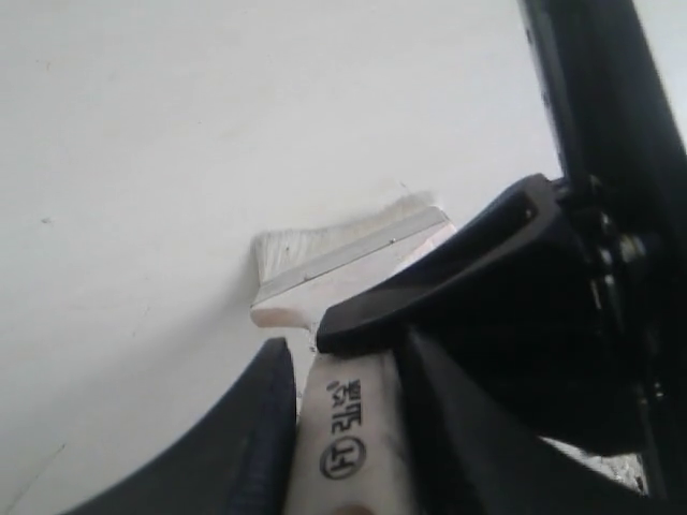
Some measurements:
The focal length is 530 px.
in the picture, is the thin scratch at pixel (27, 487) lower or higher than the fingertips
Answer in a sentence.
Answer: The thin scratch at pixel (27, 487) is lower in the picture.
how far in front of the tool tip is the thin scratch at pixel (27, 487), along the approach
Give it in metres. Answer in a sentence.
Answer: Along the tool axis, the thin scratch at pixel (27, 487) sits beyond the tool tip by 0.082 metres.
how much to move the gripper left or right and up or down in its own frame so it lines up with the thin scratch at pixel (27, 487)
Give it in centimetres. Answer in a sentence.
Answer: Aligning the claw with the thin scratch at pixel (27, 487) in the gripper's own frame takes 14.2 centimetres to the left and 11.8 centimetres down.
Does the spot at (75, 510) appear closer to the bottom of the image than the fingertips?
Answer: Yes.
